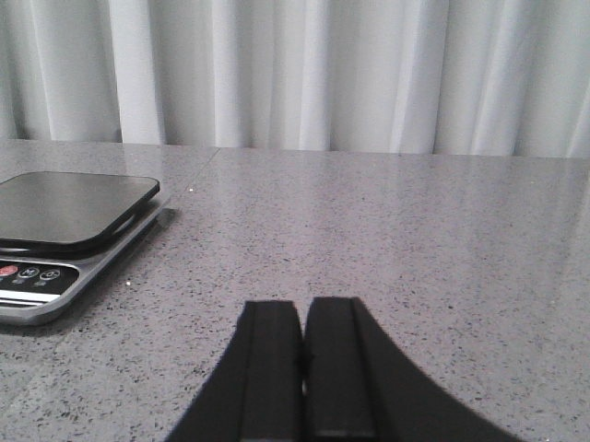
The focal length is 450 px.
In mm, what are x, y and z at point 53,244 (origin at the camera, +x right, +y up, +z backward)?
(-159, -23, -305)

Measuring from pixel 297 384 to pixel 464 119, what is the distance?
686 mm

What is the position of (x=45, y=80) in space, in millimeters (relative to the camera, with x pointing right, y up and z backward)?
(-364, 192, -677)

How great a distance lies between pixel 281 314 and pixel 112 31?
68.4 centimetres

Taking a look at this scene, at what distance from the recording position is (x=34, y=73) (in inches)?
27.66

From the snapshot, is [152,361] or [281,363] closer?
[281,363]

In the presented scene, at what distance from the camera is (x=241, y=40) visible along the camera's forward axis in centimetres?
65.7

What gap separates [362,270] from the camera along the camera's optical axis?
0.351 m

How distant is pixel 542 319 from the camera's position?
0.969 ft

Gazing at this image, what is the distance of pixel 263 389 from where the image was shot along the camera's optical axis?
7.4 centimetres

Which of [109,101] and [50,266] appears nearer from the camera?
[50,266]

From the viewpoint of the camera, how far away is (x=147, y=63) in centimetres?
66.1

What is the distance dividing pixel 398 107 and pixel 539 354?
478mm

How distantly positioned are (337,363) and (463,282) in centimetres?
28.3

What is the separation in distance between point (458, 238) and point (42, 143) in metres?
0.611

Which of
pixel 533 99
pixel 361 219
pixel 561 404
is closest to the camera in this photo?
pixel 561 404

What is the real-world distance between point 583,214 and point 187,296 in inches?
16.06

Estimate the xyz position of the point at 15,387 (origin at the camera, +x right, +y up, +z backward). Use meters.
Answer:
(-0.140, -0.089, -0.231)

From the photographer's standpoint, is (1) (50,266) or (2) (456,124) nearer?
(1) (50,266)

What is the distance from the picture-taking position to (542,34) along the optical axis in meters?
0.646

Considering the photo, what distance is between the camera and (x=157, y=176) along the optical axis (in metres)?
0.560

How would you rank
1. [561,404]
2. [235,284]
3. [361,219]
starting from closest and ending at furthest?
[561,404]
[235,284]
[361,219]

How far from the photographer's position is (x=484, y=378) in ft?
0.802
